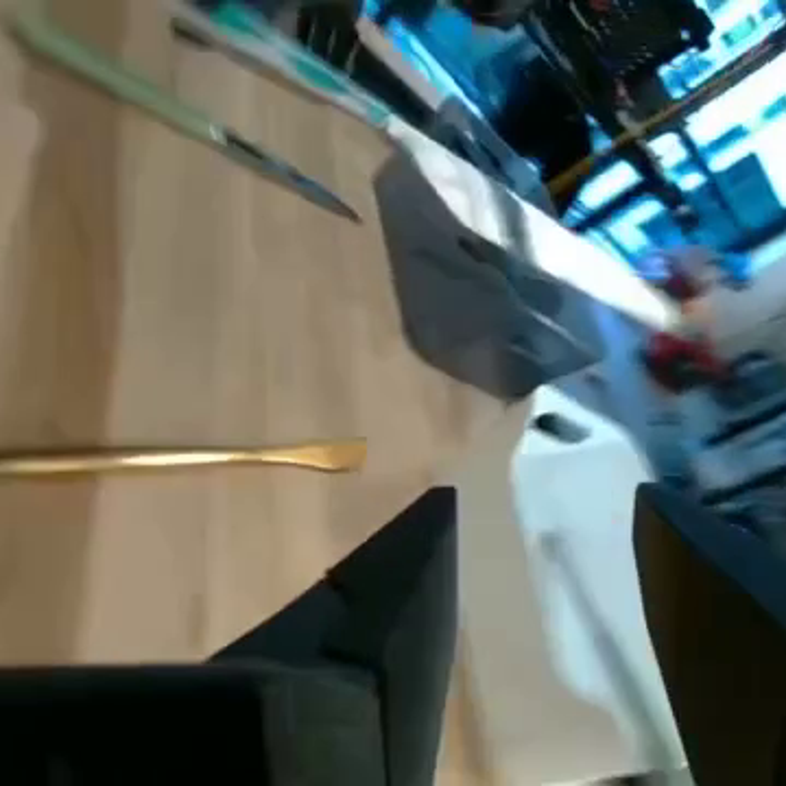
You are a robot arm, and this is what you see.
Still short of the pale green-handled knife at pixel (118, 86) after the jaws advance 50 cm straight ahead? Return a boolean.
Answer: false
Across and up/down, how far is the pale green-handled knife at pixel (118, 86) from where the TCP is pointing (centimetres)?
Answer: 19.1 cm left and 7.6 cm up to line up with the pale green-handled knife at pixel (118, 86).
